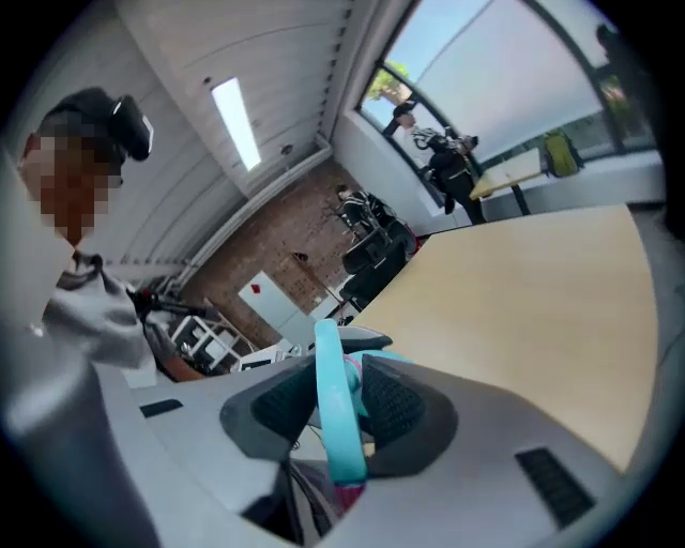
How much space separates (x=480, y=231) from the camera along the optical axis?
61.7 centimetres

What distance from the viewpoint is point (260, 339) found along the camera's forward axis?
288.5 cm

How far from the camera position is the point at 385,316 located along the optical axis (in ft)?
2.34

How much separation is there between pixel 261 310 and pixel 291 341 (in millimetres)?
697

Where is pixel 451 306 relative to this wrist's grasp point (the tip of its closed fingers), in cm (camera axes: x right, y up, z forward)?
(37.5, -4.8, 37.5)

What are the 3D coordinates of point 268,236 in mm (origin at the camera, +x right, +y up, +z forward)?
(-1376, 758, 2799)

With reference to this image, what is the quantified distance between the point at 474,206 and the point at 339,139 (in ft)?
8.48

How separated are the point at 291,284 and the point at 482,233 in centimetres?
289.0

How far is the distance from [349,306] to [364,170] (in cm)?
257.0

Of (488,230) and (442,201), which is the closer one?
(488,230)

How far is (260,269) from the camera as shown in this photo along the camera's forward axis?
281.5 cm

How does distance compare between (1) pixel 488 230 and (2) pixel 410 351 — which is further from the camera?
(1) pixel 488 230

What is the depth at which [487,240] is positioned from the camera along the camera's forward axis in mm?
544

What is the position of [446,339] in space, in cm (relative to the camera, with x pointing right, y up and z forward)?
(30.5, -18.4, 40.6)

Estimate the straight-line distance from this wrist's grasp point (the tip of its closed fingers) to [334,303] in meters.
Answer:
3.09

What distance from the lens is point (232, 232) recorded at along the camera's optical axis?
262.3 centimetres

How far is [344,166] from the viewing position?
301.5 cm

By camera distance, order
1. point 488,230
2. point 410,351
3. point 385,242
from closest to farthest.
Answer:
point 410,351, point 488,230, point 385,242

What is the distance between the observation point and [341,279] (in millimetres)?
3195

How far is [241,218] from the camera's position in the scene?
7.850 ft

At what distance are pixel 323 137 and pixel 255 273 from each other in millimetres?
2913

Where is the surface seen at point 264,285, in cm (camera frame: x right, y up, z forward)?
(-116.5, -12.8, 229.6)

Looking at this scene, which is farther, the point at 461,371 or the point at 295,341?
the point at 295,341

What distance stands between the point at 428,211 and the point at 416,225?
1.542ft

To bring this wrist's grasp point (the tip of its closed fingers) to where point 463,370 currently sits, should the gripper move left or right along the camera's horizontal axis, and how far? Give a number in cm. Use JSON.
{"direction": "right", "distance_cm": 30.0}

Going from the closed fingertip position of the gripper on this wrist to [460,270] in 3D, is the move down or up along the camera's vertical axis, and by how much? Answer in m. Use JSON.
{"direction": "up", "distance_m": 0.079}

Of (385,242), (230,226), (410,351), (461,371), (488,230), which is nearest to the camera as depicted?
(461,371)
